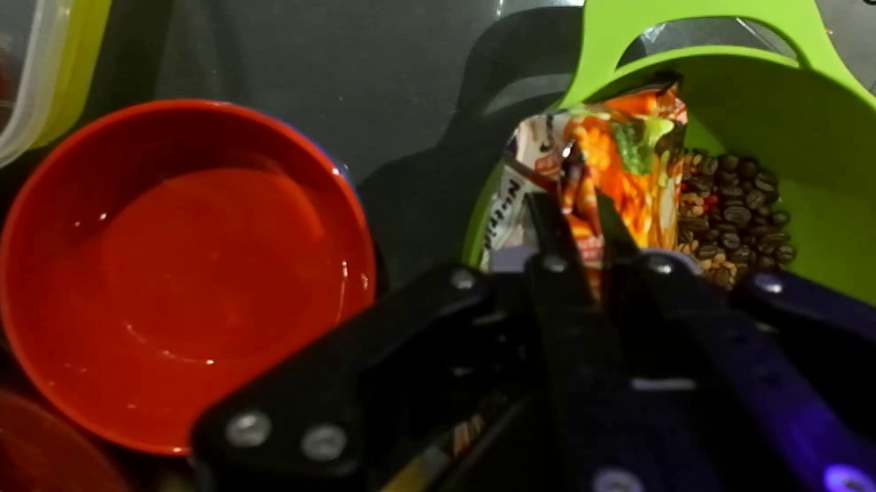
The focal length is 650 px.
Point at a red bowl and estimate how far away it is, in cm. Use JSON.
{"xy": [187, 258], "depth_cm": 29.5}
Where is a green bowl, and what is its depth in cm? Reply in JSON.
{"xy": [781, 110], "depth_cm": 26.9}
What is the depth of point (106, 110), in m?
0.293
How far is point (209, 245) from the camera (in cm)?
29.6
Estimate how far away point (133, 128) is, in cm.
25.4
